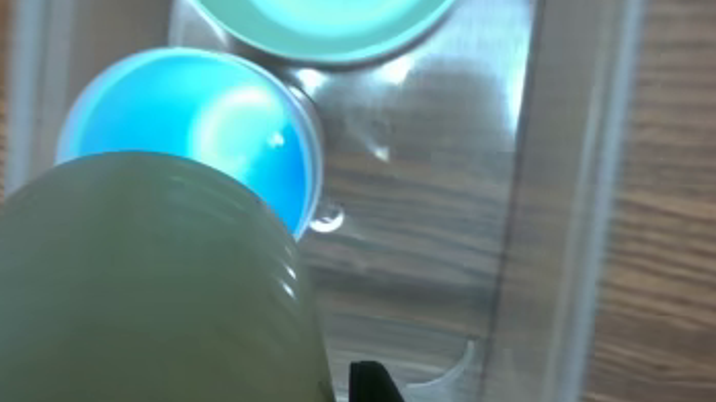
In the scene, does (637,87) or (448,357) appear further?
(448,357)

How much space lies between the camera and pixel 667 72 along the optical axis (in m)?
0.280

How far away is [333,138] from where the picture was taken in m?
0.295

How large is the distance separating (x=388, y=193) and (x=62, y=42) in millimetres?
168

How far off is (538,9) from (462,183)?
81 millimetres

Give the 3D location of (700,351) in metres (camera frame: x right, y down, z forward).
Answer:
(0.145, 0.064, 0.293)

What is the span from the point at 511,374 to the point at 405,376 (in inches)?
1.85

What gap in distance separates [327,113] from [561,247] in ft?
0.383

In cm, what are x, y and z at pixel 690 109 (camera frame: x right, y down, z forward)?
(13.8, -3.8, 28.1)

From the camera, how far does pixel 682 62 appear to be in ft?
0.913

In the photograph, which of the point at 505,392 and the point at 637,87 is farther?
the point at 505,392

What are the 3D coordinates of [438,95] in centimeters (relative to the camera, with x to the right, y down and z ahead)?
(3.4, -4.6, 28.9)

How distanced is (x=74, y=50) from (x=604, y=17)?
0.237 meters

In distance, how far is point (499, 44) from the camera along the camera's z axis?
0.930 ft

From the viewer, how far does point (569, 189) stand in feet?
0.949

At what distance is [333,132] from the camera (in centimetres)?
29.5

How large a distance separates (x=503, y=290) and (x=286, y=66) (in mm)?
137

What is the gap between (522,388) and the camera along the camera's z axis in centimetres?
30.3

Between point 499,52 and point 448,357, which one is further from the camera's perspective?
point 448,357

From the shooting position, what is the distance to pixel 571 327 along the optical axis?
0.973 ft

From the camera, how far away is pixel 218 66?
200 millimetres
